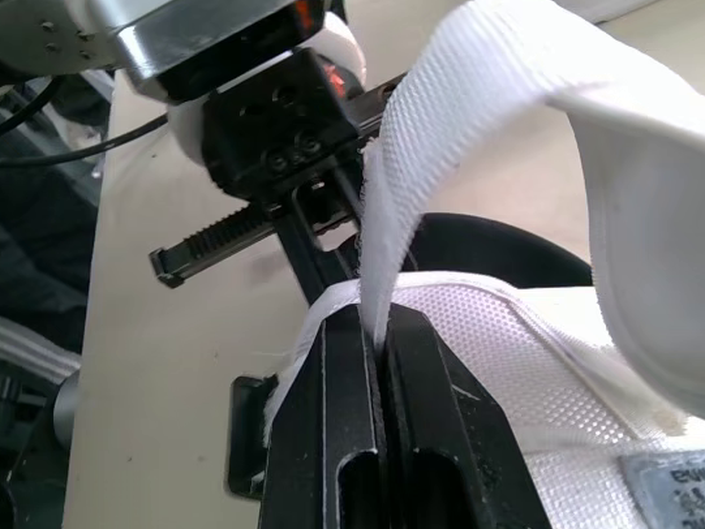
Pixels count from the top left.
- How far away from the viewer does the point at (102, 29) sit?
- about 10.3 centimetres
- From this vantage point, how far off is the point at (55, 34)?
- about 19.0 centimetres
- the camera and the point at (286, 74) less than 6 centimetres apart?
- no
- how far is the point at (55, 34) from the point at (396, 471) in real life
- about 20.7 centimetres
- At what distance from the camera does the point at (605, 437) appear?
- about 9.6 centimetres
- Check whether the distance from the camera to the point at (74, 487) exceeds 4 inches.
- yes
